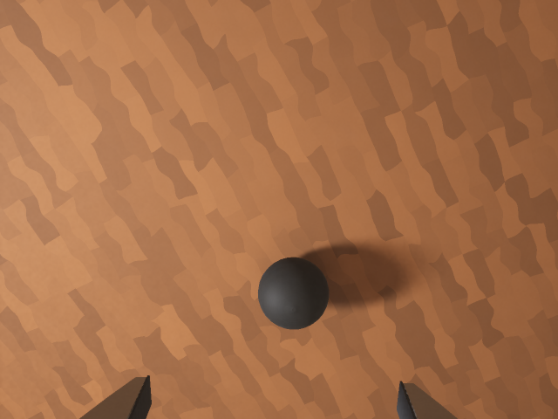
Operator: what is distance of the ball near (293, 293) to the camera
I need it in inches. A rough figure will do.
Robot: About 9in
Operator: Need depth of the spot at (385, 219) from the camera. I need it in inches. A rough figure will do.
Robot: About 10in
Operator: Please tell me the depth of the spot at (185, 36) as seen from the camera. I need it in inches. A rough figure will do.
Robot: About 9in
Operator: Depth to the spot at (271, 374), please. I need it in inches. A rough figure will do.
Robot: About 11in
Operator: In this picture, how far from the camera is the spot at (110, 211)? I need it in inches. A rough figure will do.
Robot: About 10in
